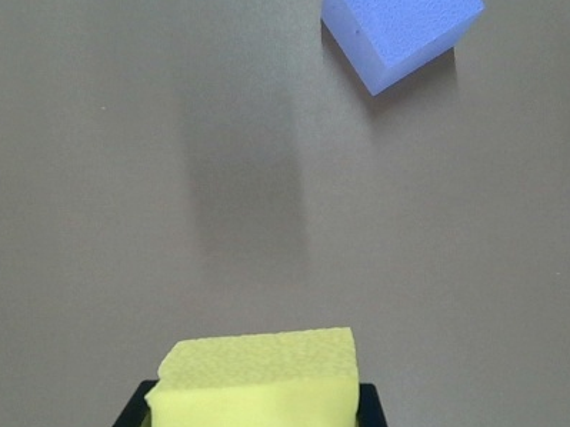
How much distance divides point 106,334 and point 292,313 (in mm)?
117

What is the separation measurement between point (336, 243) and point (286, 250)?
0.031m

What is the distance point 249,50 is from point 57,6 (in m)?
0.124

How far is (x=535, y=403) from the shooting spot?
337mm

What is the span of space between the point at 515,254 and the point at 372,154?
0.108m

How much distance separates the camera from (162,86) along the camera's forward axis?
1.137ft

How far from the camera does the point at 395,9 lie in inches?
11.20

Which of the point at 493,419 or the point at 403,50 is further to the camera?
the point at 493,419

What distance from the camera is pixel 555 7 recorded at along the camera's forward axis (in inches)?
13.42

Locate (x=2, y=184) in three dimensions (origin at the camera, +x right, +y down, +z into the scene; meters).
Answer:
(-0.178, -0.018, 0.348)

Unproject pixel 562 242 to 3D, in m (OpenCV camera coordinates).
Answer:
(0.171, 0.018, 0.338)

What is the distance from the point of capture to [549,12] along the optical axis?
0.341 metres

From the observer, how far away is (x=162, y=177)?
0.346m

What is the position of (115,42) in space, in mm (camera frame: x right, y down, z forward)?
(-106, -107, 348)

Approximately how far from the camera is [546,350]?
338 millimetres

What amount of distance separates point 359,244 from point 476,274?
0.245ft

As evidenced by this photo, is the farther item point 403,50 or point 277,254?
point 277,254

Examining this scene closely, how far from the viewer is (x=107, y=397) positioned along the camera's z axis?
1.131ft

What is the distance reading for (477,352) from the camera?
0.339 meters

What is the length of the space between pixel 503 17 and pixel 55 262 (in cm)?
31.8
